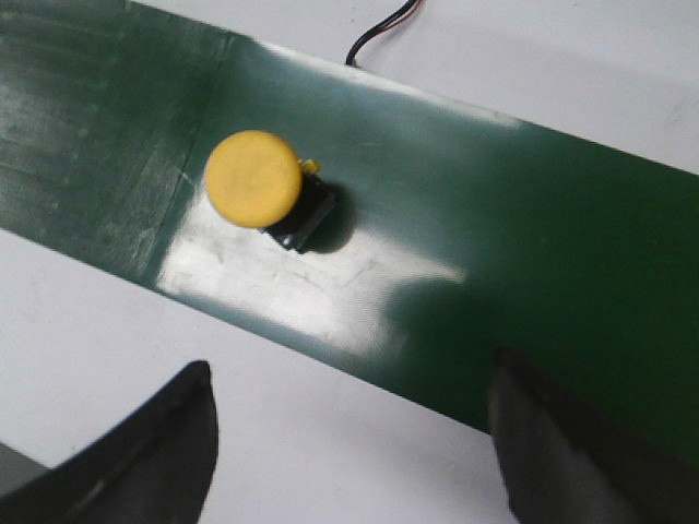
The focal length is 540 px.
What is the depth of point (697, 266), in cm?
24.5
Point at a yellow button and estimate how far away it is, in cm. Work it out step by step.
Pixel: (253, 169)
Edge pixels: (253, 131), (253, 227)
Apparent size = 227 - 131 = 96 px
Actual size: about 3.4 cm
Distance from the camera = focal length * actual size / apparent size = 540 * 3.4 / 96 = 19.1 cm
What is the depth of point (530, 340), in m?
0.25
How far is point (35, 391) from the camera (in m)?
0.36
